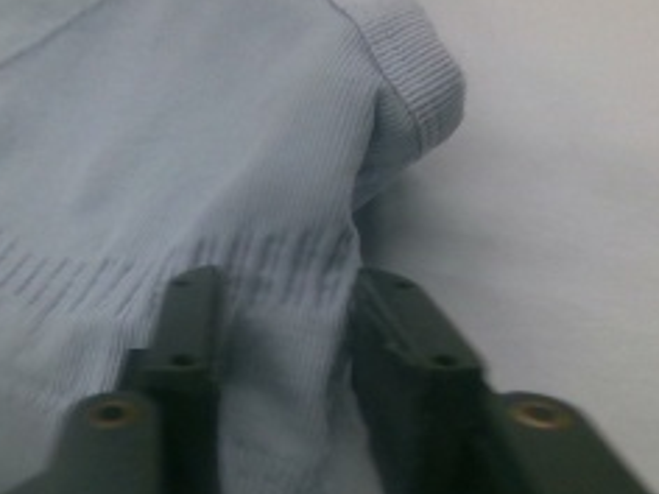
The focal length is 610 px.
Question: From where this photo was taken, how far away is point <456, 392>, in centimetres? Number only.
Answer: 7.1

Question: depth of point <62, 302>
(in centimetres) Number only.
Answer: 10.2

Question: How far is point <132, 140> from me, looking through this camera, in centimetres? Number only.
Answer: 12.9

Question: Need depth of point <618, 168> from the camera. (in centimetres) Number only.
Answer: 15.3

Question: Of the two, point <358, 286> and point <146, 96>, which one is farther back?
Answer: point <146, 96>

Question: Tell me the distance from the camera to point <643, 288>. (in centimetres) Number only.
Answer: 13.5

Question: How far off is point <132, 140> from point <146, 96>, in centimetres? Number only.
Answer: 1.3

